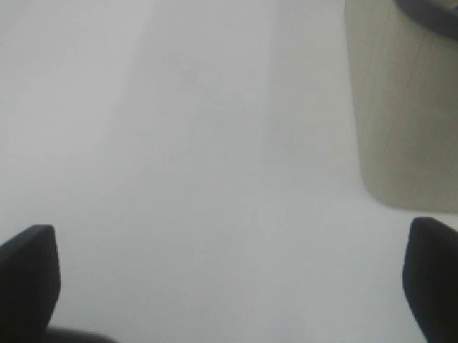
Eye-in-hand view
**Question:** whats the distance to the beige basket @ (435, 86) from the gripper fingers
**Answer:** 0.204 metres

